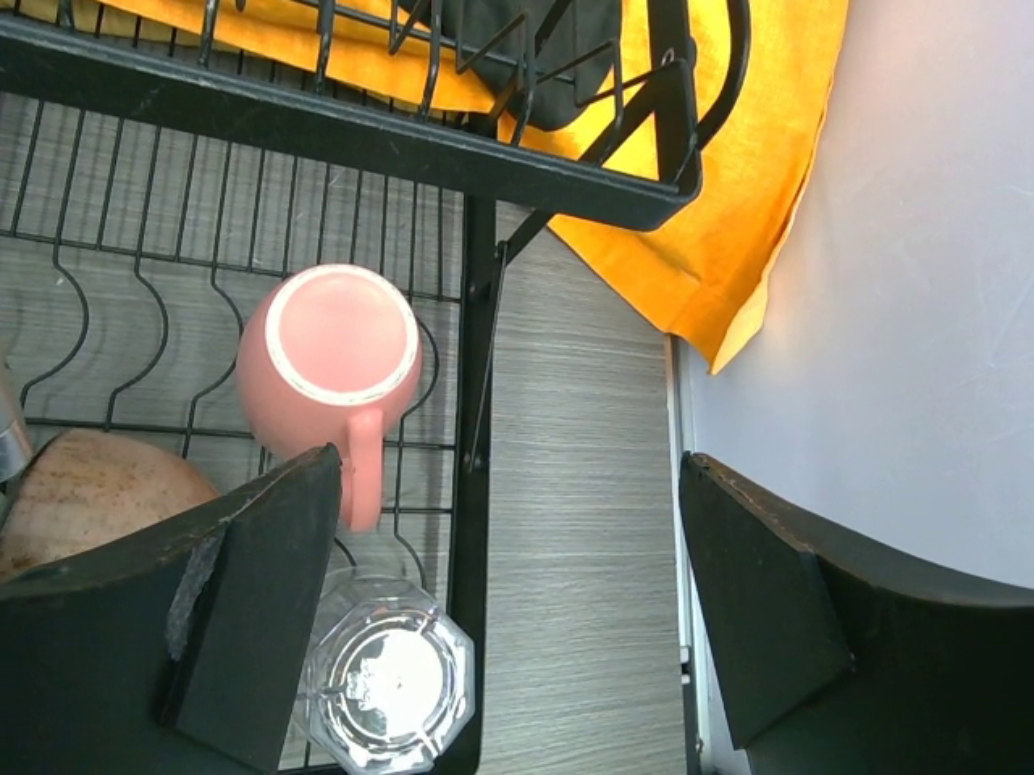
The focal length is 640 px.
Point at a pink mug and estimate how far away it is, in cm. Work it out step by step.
Pixel: (328, 356)
Edges: (237, 364), (402, 411)
Size in pixels = sqrt((402 - 237)^2 + (411 - 364)^2) = 172 px
True size: about 6.5 cm
Distance = focal length * true size / size in pixels = 640 * 6.5 / 172 = 24.2 cm
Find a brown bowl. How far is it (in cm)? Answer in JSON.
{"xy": [94, 488], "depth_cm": 20.4}
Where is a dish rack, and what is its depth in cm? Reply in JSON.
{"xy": [155, 217], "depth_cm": 34.1}
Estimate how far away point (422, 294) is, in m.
0.389
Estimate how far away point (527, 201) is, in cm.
15.6
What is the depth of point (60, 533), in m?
0.192
